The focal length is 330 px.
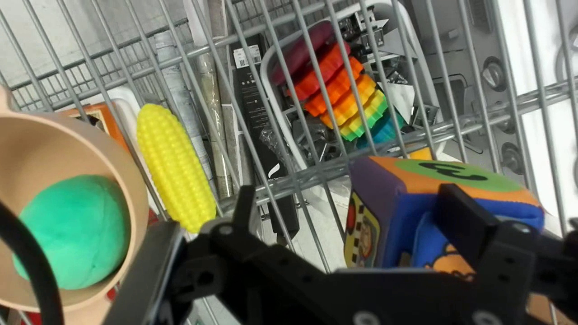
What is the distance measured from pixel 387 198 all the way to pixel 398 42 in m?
0.57

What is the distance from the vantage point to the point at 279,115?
2.216 feet

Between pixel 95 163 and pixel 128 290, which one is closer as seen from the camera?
pixel 128 290

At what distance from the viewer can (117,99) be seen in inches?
24.10

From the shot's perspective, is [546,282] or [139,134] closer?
[546,282]

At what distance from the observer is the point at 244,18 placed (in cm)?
76.4

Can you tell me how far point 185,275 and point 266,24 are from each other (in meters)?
0.17

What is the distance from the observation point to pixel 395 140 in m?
0.24

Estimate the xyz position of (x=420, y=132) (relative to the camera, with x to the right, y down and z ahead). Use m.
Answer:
(0.097, -0.022, 0.243)

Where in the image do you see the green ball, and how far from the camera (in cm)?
[74, 232], 18.1 cm

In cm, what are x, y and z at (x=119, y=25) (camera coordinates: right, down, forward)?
(-43.9, -35.7, 86.5)

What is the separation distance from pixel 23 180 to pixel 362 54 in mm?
559

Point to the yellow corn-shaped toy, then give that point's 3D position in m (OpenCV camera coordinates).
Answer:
(174, 165), at (-0.072, 0.002, 0.209)

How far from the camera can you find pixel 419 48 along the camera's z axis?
2.138 ft

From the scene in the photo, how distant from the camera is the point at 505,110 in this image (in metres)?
0.24

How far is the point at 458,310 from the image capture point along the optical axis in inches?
2.87

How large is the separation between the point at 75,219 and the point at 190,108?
24.01 inches

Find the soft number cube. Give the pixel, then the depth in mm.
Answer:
(384, 203), 174 mm

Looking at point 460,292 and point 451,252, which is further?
point 451,252

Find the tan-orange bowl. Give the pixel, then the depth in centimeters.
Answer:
[106, 153], 18.1 centimeters

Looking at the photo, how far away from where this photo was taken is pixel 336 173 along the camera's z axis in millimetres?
239
